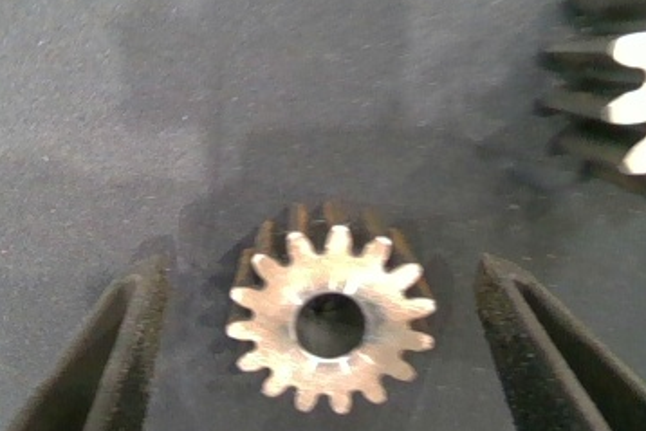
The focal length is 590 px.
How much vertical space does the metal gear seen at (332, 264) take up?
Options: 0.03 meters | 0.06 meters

0.03 meters

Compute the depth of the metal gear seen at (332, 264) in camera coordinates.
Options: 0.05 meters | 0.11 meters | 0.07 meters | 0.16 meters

0.11 meters

